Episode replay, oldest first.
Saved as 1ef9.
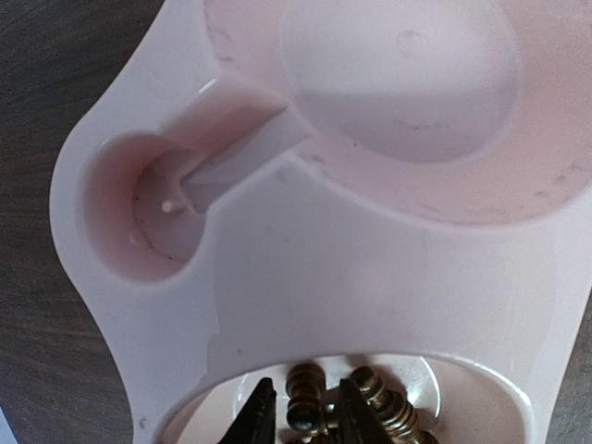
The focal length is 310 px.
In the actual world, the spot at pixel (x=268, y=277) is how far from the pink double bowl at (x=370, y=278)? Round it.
~2 cm
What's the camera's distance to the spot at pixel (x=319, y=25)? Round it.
~9 cm
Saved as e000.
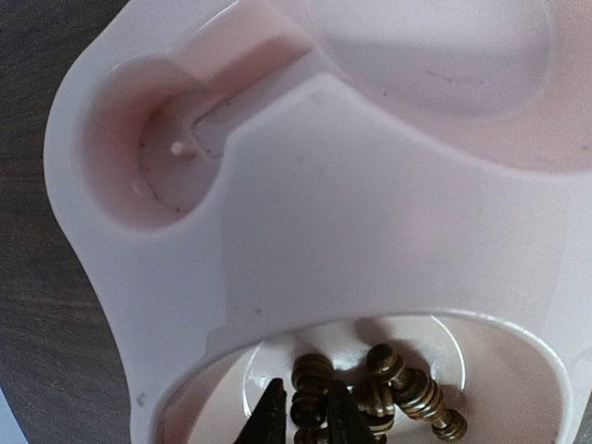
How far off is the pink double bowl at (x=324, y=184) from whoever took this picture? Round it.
~5 cm
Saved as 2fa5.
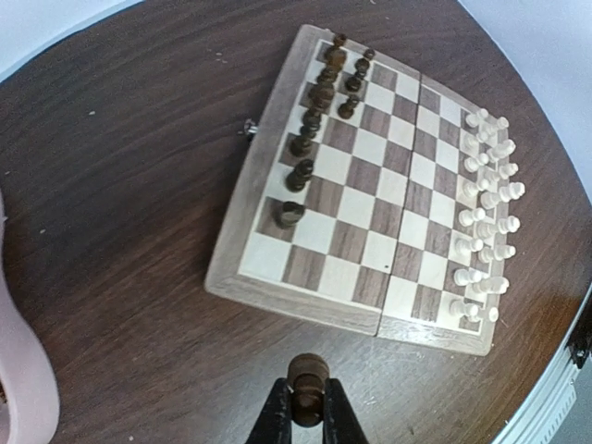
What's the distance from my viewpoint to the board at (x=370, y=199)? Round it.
~26 cm
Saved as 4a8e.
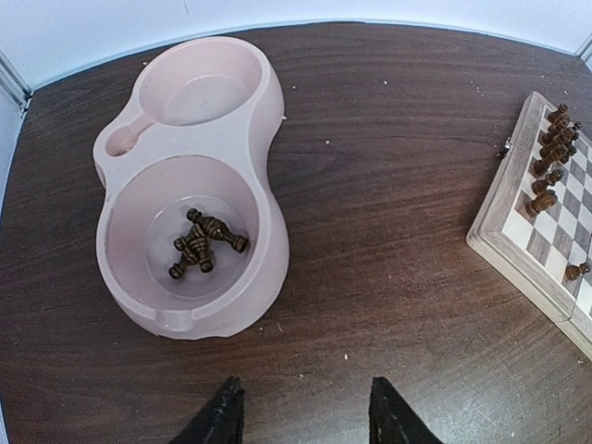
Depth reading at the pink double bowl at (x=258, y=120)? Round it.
~26 cm
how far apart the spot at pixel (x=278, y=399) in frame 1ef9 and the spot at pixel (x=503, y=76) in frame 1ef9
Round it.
~15 cm
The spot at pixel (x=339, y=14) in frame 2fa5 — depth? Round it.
~33 cm
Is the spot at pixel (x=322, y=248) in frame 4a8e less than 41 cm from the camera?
Yes
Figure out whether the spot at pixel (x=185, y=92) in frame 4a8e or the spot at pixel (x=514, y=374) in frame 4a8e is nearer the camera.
The spot at pixel (x=514, y=374) in frame 4a8e
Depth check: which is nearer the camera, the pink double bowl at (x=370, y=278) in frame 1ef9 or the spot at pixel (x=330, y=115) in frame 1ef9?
The pink double bowl at (x=370, y=278) in frame 1ef9
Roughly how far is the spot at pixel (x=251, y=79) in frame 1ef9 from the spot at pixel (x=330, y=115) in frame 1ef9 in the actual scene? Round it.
~4 cm
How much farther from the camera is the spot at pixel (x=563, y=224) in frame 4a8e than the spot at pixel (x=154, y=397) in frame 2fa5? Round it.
5 cm
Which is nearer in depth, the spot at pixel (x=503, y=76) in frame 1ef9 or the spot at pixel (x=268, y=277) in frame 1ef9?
The spot at pixel (x=268, y=277) in frame 1ef9
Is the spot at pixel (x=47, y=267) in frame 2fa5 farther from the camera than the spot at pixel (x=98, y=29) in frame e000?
Yes
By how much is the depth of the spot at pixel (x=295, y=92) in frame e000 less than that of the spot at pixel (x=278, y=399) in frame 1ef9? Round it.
6 cm
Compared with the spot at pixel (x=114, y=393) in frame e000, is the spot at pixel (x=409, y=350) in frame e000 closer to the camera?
Yes
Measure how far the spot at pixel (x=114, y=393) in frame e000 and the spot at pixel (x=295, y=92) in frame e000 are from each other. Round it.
~16 cm
